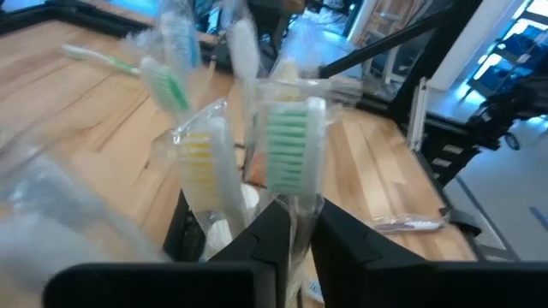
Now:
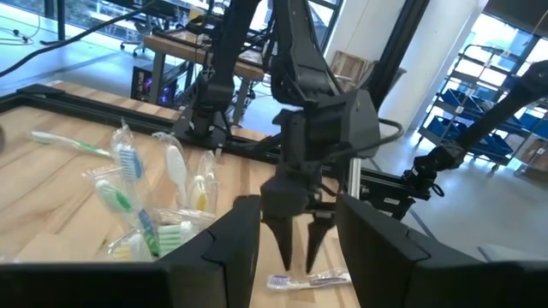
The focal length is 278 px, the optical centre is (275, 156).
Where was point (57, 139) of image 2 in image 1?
[91, 54]
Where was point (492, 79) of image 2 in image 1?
out of view
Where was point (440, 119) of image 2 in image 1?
[496, 70]
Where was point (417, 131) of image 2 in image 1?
[465, 83]
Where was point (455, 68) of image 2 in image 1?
[527, 8]
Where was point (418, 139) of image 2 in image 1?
[465, 92]
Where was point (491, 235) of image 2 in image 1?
[536, 199]
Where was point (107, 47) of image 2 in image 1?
out of view
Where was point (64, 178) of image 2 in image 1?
[101, 96]
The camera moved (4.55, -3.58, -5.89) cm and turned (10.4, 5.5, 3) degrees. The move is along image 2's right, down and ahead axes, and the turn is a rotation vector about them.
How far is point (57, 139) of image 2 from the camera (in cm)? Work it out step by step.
Same point in image 1: (91, 54)
Lens distortion: small
With the camera's turn undone = (91, 54) rotated by (-10.4, -5.5, -3) degrees = (56, 114)
Parallax in y = 114 - 139 = -25 px
Pixels from centre = 114 - 156 = -42 px
Depth = (focal length × move down - pixels from centre × move ahead) / parallax = (278 × (-3.58) - (-42) × (-5.89)) / (-25) = (-995.24 - 247.38) / (-25) = -1242.62 / (-25) = 49.7 cm
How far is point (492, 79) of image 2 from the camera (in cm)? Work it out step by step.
Same point in image 1: out of view, so can't triangulate
Estimated depth ≈ 419.8 cm
